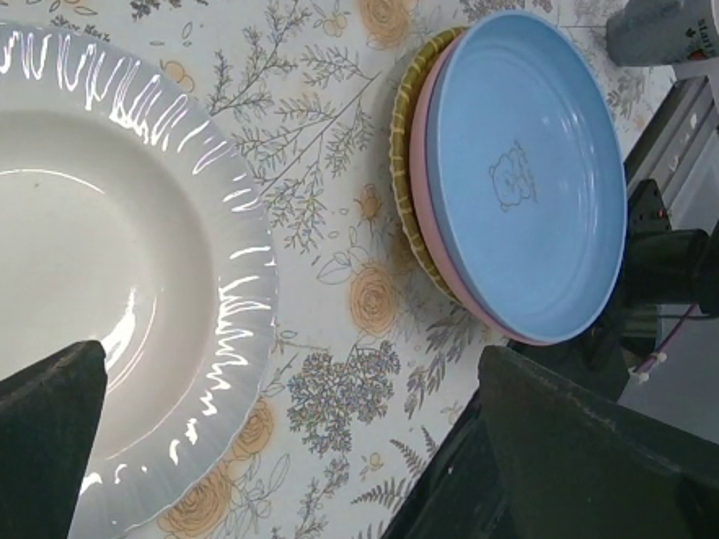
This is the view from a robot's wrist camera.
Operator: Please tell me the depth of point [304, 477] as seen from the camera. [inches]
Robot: 12.9 in
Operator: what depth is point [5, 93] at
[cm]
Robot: 20.5 cm
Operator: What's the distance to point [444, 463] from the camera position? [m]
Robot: 0.408 m
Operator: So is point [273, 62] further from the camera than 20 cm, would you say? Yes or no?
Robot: yes
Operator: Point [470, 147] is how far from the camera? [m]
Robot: 0.387 m
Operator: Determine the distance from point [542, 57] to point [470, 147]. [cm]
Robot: 9.2 cm
